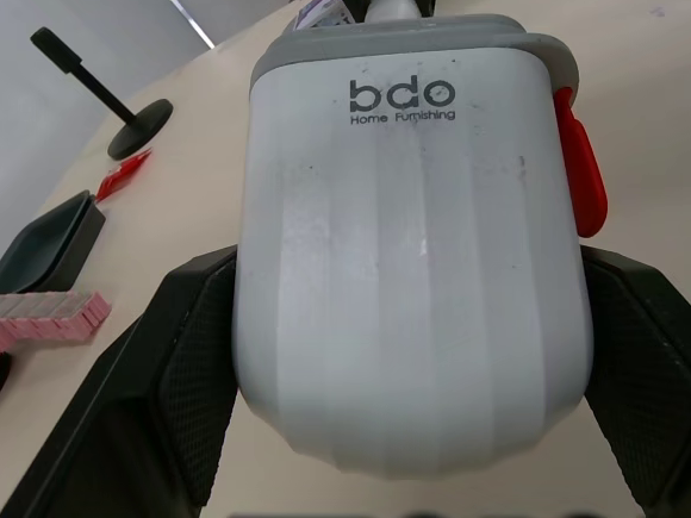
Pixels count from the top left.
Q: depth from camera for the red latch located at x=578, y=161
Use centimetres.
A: It's roughly 9.5 centimetres from the lens.
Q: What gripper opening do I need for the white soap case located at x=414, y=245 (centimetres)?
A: It measures about 5.9 centimetres.
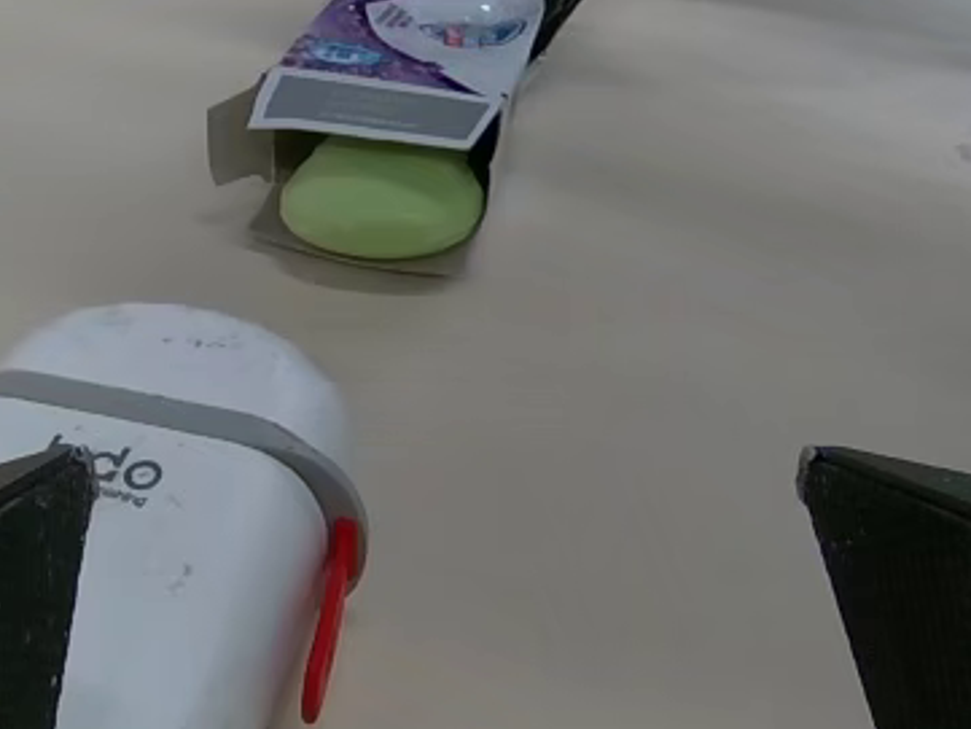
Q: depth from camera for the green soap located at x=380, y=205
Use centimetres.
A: It's roughly 26.9 centimetres from the lens.
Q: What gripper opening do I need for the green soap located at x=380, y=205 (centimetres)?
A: It measures about 3.0 centimetres.
